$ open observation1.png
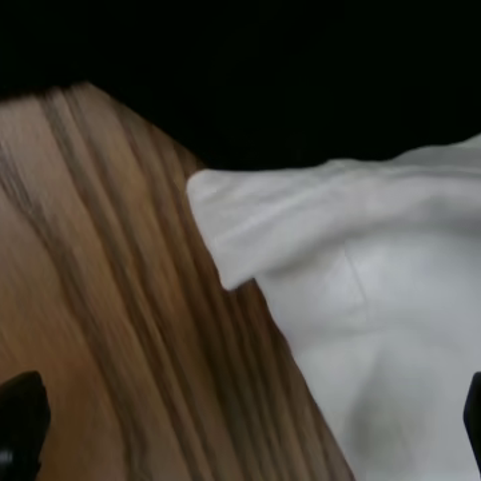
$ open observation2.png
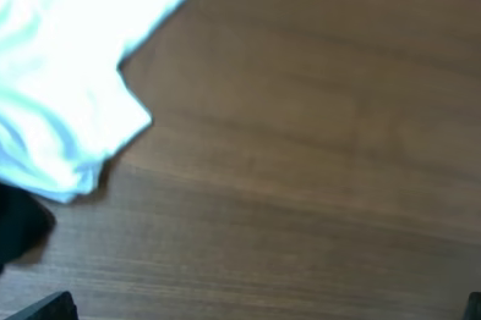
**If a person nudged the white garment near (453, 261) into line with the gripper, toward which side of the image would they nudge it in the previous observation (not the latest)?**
Left

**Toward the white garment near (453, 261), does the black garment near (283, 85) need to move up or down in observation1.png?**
Down

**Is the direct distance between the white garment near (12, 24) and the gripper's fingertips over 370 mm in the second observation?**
No

